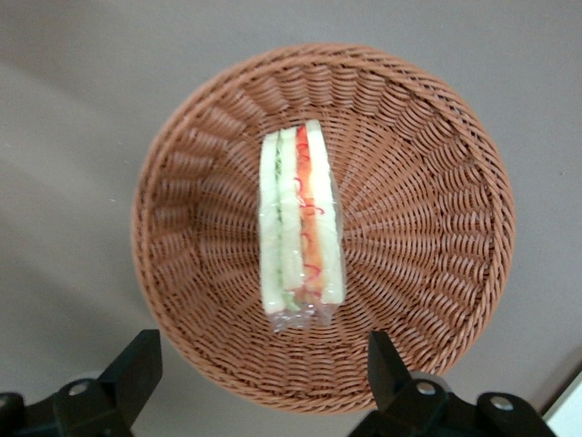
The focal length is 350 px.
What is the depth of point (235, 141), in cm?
29.8
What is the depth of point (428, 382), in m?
0.11
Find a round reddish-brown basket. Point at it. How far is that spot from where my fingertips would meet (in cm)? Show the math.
Where the fingertips would meet: at (267, 336), depth ≈ 16.3 cm
Round reddish-brown basket: at (427, 228), depth ≈ 30.5 cm
Ahead = object depth - fingertip depth = 30.5 - 16.3 = 14.2 cm
Right of the fingertips ≈ 12.8 cm
Down from the fingertips ≈ -4.8 cm
Distance = √(ahead² + right² + down²) = √(14.2² + 12.8² + (-4.8)²) = 19.7 cm
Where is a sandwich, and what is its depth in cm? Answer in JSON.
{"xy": [301, 218], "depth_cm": 22.4}
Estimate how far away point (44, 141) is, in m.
0.32
